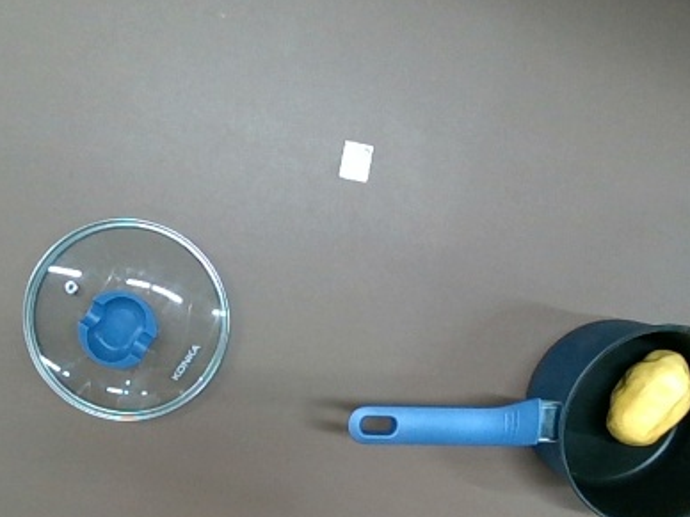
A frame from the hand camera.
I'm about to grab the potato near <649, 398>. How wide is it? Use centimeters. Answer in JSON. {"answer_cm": 6.1}
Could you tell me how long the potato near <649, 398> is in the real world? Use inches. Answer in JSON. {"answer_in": 3.4}
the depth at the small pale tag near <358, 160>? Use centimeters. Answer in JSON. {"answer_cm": 57.8}
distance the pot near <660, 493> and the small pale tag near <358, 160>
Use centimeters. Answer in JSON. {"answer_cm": 39.2}
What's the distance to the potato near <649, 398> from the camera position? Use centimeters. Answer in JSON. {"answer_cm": 57.7}
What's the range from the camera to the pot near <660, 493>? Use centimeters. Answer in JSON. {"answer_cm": 60.0}
